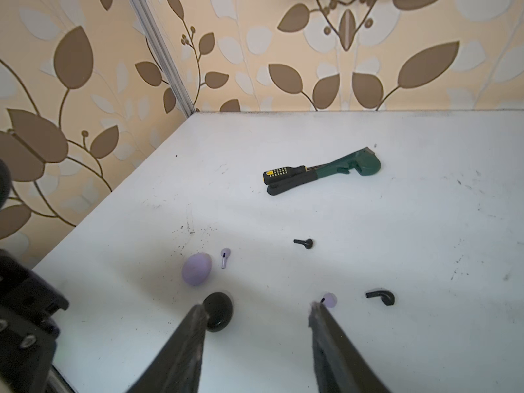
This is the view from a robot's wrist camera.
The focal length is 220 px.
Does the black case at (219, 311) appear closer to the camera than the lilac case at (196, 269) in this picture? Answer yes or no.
yes
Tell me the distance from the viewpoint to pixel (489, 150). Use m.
~0.405 metres
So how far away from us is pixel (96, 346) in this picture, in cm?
~34.7 centimetres
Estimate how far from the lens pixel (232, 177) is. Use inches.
~20.8 inches
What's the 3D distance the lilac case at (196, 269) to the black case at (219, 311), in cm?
~8.2 centimetres
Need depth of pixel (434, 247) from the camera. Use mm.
~321 millimetres
